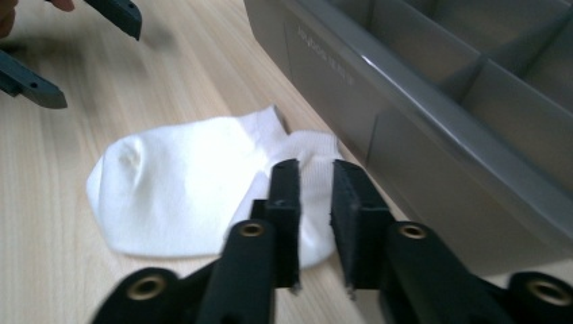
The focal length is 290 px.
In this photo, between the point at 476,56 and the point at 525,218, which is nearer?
the point at 525,218

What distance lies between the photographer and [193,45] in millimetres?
229

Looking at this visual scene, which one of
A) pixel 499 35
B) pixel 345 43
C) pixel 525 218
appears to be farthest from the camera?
pixel 499 35

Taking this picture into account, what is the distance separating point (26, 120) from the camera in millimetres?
203

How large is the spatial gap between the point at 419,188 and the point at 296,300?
7.2 centimetres

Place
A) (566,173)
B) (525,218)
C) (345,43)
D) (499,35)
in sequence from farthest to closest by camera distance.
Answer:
(499,35) > (566,173) > (345,43) > (525,218)

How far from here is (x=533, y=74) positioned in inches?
6.68

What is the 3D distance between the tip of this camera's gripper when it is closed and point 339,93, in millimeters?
47

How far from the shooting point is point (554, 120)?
11.4cm

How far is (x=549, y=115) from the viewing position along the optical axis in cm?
11.5

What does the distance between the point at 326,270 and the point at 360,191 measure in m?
0.065

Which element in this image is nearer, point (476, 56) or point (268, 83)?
point (476, 56)

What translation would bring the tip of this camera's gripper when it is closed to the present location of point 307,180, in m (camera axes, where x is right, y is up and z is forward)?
(0.002, -0.003, 0.042)

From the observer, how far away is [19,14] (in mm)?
277

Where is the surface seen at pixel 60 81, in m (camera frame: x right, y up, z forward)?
(-0.172, 0.061, 0.222)

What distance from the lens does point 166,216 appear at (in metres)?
0.156

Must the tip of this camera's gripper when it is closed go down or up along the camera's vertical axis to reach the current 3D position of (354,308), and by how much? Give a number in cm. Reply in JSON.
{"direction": "down", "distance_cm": 5.6}

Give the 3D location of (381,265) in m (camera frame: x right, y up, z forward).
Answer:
(0.024, -0.025, 0.072)

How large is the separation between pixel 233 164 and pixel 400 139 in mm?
94

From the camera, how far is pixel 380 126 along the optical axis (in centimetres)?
11.8

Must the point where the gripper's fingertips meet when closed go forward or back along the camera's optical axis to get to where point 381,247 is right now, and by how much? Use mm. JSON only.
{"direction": "back", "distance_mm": 40}

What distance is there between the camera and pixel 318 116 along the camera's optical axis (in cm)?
18.1

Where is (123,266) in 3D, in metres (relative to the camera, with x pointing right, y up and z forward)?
(-0.080, -0.052, 0.145)

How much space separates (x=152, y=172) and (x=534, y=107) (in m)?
0.187

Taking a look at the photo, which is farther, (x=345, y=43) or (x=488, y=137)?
(x=345, y=43)

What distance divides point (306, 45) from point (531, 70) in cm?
13.6
